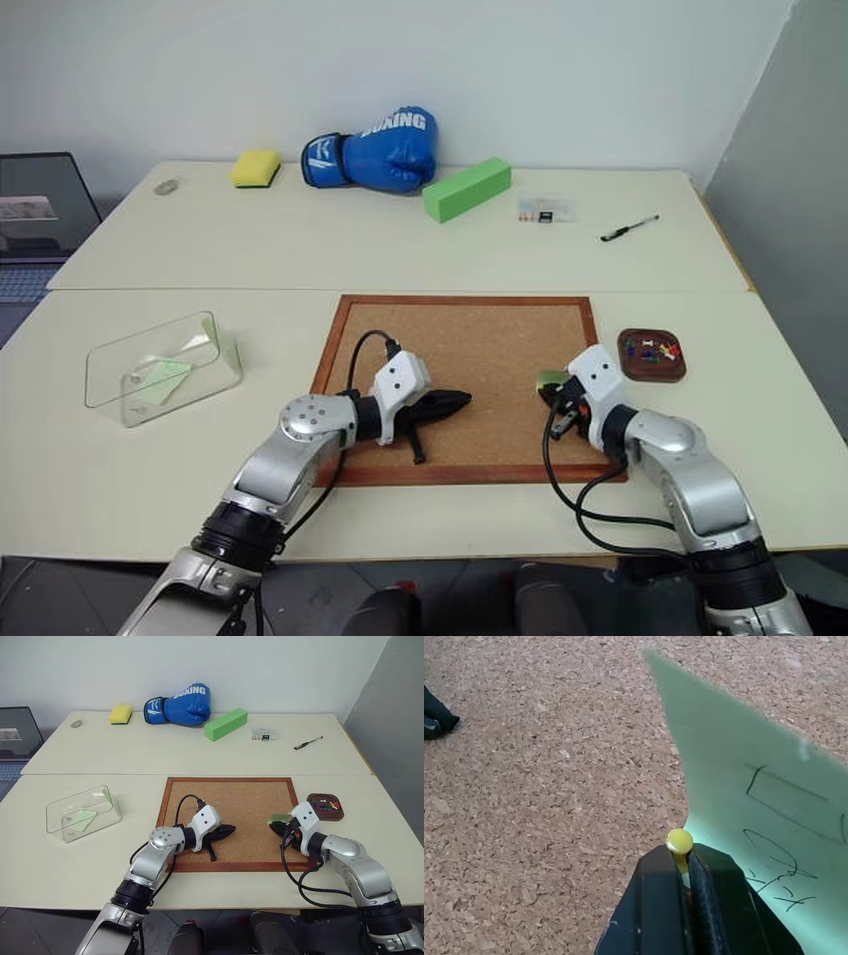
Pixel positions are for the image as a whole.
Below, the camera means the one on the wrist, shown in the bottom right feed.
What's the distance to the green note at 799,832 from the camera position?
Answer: 7.5 centimeters, roughly.
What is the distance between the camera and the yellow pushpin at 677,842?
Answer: 9.5 centimeters or so.
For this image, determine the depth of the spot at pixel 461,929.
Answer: 10.1 centimeters, roughly.
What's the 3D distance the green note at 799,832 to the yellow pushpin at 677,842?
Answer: That's roughly 3.0 centimeters.
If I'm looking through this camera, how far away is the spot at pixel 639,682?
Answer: It's about 15.7 centimeters away.
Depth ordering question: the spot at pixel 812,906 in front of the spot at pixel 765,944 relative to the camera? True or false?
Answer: false
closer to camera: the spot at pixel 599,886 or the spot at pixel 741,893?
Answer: The spot at pixel 741,893 sits closer.
